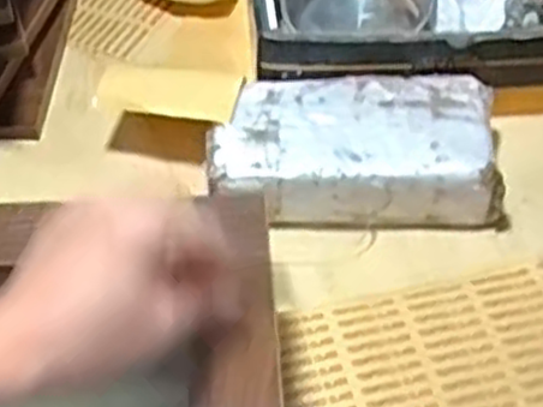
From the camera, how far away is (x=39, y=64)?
774 mm

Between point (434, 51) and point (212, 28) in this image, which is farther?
point (212, 28)

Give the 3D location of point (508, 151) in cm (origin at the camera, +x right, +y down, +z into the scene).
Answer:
(19.0, -4.1, 72.8)

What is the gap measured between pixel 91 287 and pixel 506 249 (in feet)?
1.316

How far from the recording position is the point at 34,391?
0.349m

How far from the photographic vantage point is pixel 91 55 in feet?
2.655

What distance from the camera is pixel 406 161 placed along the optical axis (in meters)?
0.641

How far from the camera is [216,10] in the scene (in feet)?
2.736

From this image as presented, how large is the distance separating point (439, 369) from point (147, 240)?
0.942 ft

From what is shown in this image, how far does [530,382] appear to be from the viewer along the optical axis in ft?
1.913

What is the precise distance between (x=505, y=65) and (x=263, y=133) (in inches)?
7.99

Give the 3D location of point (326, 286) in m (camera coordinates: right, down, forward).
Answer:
(0.039, 0.060, 0.648)

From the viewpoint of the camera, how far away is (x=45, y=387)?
35.0 cm

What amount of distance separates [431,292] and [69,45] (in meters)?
0.408

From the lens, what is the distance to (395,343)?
1.940 feet

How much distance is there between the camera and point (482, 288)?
2.025 feet

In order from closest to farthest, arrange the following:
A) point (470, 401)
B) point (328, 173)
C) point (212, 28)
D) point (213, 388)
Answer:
point (213, 388) < point (470, 401) < point (328, 173) < point (212, 28)

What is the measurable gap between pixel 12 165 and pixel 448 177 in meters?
0.343

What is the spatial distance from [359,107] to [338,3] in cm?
17.5

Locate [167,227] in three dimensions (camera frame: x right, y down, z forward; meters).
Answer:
(-0.044, 0.010, 0.371)

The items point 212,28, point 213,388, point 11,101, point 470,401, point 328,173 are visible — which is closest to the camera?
point 213,388

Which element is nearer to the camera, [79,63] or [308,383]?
[308,383]

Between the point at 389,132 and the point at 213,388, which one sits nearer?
the point at 213,388
